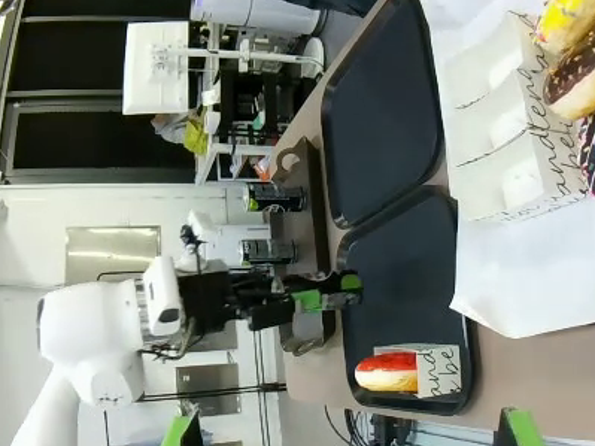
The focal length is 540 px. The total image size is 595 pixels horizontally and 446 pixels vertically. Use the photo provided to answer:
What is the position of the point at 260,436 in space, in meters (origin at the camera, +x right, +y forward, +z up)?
(-0.289, 3.807, -1.570)

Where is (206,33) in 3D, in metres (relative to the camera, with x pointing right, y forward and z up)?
(-0.495, 2.810, 1.029)

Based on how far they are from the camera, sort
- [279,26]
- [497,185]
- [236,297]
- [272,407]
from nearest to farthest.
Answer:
[497,185] < [236,297] < [279,26] < [272,407]

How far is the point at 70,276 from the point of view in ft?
12.150

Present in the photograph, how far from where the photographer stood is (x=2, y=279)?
354.7 centimetres

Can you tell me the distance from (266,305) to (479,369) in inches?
9.43

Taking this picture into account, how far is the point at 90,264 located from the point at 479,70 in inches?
146.23

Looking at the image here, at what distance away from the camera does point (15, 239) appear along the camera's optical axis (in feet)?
11.869

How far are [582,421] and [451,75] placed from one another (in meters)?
0.334

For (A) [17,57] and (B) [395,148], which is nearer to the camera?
(B) [395,148]

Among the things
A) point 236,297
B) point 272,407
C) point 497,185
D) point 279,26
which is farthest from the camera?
point 272,407

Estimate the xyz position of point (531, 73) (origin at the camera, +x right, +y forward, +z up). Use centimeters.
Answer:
(18.2, 39.2, 12.1)

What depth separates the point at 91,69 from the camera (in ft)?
12.952

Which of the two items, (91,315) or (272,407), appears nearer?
(91,315)

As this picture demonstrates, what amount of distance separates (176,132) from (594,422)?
2.740m

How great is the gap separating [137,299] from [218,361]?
11.121 ft

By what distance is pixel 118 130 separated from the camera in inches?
154.65

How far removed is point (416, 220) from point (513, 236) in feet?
0.595

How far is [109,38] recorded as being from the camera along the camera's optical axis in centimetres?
401.0

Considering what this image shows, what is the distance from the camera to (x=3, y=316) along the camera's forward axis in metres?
3.501

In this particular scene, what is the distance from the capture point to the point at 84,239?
3772 millimetres

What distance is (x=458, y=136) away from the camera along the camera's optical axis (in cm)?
47.9

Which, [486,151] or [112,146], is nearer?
[486,151]
